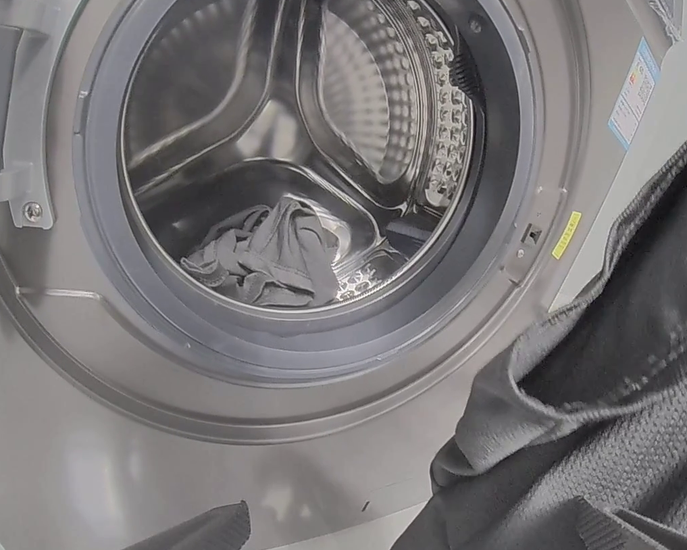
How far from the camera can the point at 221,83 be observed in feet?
1.40

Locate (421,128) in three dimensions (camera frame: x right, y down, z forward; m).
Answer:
(0.120, -0.245, 0.555)

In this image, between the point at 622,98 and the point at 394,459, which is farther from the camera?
the point at 394,459

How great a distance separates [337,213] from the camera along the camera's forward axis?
575 millimetres

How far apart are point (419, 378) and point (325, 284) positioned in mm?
177

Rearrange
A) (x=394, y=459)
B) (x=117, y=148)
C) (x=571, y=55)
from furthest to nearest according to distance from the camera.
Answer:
1. (x=394, y=459)
2. (x=571, y=55)
3. (x=117, y=148)

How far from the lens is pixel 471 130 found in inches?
12.97

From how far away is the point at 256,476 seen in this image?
0.31 meters

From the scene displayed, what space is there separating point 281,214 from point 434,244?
17.4cm

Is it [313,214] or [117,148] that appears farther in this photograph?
[313,214]

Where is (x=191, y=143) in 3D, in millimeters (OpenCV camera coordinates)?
(-200, -173, 444)

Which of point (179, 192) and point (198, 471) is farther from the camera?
point (179, 192)

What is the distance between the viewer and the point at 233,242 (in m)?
0.41

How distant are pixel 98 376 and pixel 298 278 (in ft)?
0.74

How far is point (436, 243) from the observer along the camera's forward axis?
0.37m

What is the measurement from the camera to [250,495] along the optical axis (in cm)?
31.6

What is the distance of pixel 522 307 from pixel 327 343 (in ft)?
0.74

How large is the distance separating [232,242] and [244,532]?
35.3 cm

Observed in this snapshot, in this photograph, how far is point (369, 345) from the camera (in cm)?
30.4

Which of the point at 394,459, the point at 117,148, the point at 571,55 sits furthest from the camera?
the point at 394,459

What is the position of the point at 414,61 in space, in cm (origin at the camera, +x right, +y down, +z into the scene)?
(9.9, -33.9, 50.8)

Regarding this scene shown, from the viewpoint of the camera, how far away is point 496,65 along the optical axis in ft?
0.80

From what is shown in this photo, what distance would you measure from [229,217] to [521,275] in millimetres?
366
